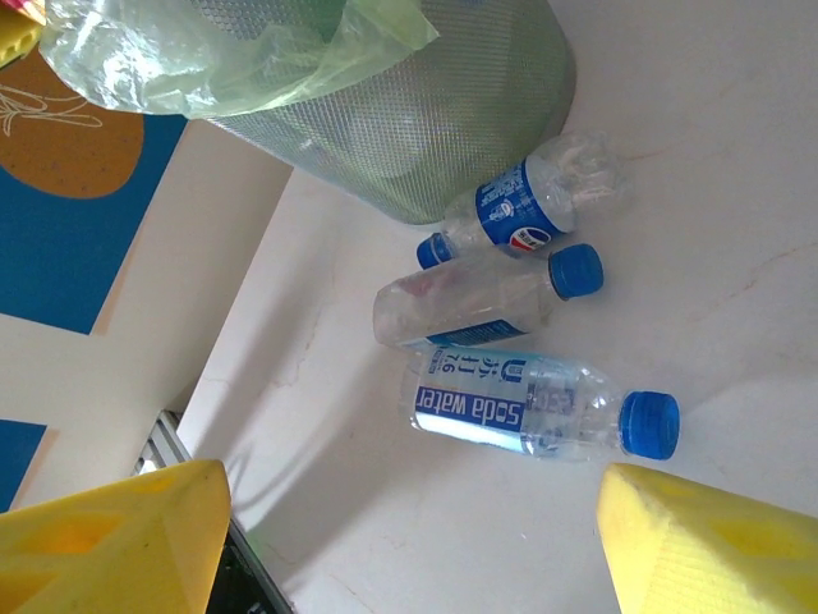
Q: In this view, are the fingertips located to the left of the blue-labelled bottle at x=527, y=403?
A: Yes.
Q: Would the fingertips undershoot the level of the blue-labelled bottle were the gripper moved 7.3 cm forward along its axis?
A: Yes.
Q: Can you tell if your hand is to the left of the blue cap at x=648, y=418?
A: Yes.
